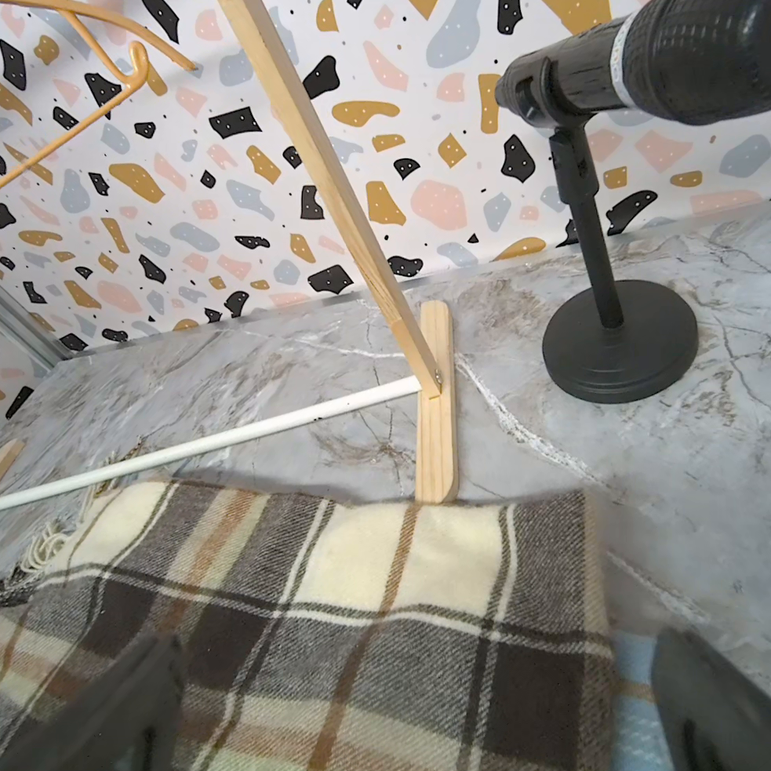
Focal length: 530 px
Prompt: Suppose the black microphone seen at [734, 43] gets flicked horizontally so it leaves the picture as soon as possible. Does it go left or right?
Response: right

Prompt: From the camera's view, to which side is the black microphone displaced from the gripper, left or right?
Response: right

